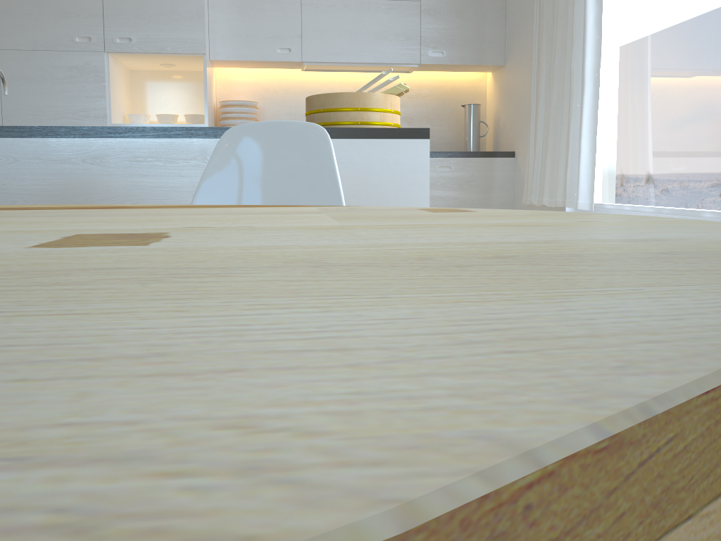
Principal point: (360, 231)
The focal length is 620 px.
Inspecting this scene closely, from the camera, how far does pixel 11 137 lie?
2.07 m

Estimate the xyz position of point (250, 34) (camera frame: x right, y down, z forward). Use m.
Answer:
(-0.72, -1.29, 4.07)

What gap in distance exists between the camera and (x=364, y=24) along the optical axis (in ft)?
13.7

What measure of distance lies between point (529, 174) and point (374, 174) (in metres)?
1.76

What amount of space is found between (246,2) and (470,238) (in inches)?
159

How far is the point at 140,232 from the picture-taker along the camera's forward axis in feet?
1.44

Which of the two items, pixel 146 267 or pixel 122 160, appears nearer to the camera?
pixel 146 267

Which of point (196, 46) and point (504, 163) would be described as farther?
point (504, 163)

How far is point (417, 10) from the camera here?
420 cm

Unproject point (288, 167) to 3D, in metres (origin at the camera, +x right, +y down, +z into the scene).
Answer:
(-0.16, -0.14, 1.41)

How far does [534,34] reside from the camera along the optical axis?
11.9 feet

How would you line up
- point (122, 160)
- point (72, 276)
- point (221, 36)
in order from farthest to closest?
1. point (221, 36)
2. point (122, 160)
3. point (72, 276)

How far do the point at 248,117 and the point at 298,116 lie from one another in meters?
0.44

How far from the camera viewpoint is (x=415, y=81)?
15.2 ft

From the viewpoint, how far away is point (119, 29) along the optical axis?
3.77m

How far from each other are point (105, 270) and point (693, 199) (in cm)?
270

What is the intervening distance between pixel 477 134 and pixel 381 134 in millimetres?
2394

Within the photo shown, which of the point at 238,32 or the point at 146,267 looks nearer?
the point at 146,267

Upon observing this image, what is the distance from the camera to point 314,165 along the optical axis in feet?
4.55

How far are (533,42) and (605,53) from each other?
0.57 metres

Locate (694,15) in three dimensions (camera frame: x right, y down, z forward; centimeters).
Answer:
(134, -87, 250)

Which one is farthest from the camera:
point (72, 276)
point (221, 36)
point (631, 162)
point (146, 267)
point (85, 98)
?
point (221, 36)

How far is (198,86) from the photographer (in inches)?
174
